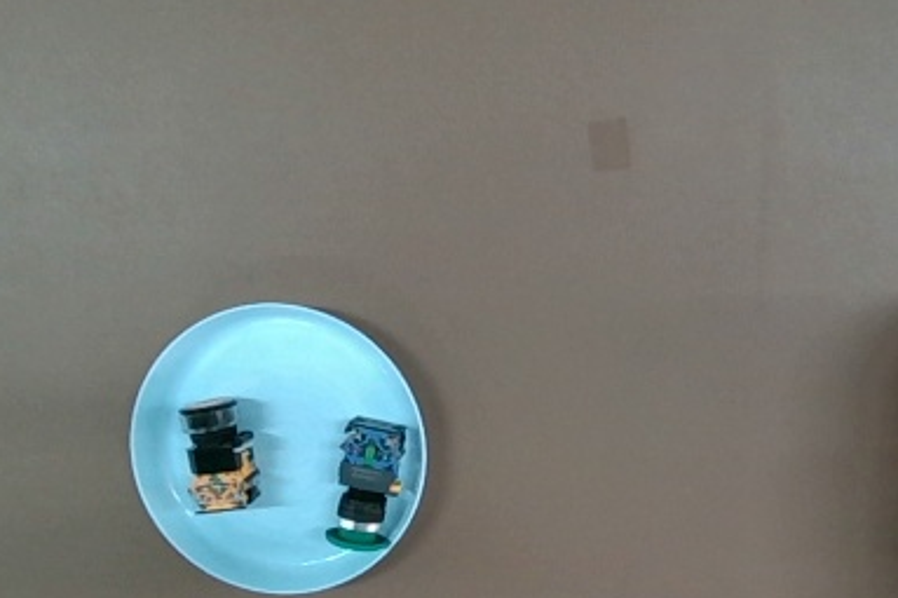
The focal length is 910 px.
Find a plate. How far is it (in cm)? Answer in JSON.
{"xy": [303, 374], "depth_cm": 56.9}
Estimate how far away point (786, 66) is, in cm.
53.6
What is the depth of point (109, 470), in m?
0.583
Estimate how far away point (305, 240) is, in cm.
55.7
